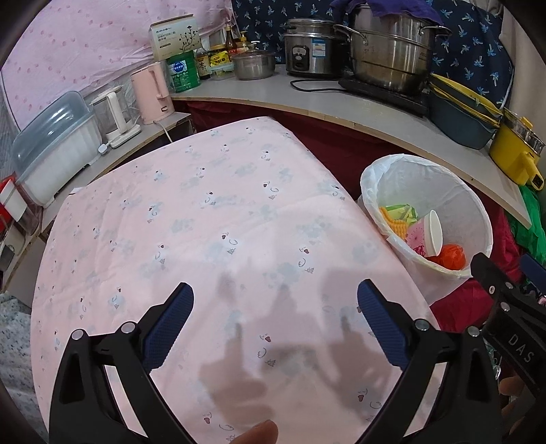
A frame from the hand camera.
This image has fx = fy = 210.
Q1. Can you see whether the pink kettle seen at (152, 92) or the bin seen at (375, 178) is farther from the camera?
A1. the pink kettle

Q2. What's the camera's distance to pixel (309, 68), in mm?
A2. roughly 623 mm

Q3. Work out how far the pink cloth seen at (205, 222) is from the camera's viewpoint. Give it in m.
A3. roughly 0.280 m

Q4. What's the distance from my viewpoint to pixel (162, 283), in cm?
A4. roughly 22.3 cm

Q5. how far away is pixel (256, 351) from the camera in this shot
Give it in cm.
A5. roughly 17.0 cm

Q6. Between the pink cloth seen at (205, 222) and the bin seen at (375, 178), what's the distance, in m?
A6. roughly 0.255 m

